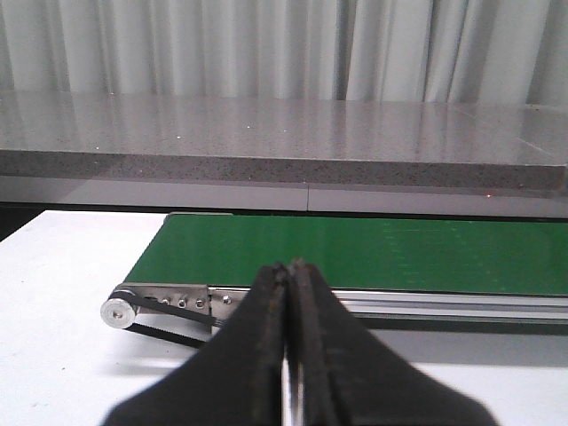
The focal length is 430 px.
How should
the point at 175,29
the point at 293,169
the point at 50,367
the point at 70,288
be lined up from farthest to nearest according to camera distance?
the point at 175,29 → the point at 293,169 → the point at 70,288 → the point at 50,367

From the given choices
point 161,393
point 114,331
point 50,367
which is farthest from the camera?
point 114,331

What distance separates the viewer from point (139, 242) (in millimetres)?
599

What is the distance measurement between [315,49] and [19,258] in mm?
931

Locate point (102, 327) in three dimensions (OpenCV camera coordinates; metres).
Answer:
(-0.178, 0.131, 0.428)

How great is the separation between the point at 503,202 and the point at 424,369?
38.2 cm

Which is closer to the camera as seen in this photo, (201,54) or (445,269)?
(445,269)

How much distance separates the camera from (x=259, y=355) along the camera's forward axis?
7.3 centimetres

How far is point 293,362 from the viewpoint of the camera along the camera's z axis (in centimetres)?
10.8

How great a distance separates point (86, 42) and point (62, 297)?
37.22 inches

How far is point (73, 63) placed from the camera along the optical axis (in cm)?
121.5

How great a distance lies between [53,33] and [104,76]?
16.5 centimetres

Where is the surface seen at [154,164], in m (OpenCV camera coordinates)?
(-0.198, -0.044, 0.665)

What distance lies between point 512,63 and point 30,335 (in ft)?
4.24

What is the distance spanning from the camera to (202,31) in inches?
47.49

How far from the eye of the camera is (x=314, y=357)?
75mm

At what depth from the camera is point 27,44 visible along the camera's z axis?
1.20 metres

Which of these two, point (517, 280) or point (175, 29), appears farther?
point (175, 29)

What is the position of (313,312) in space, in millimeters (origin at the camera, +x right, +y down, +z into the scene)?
(6, 25, 90)

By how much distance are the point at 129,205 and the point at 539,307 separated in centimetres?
57.3

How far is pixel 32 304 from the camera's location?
0.46m

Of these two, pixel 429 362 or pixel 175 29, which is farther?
pixel 175 29

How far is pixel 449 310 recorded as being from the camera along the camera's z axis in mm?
367
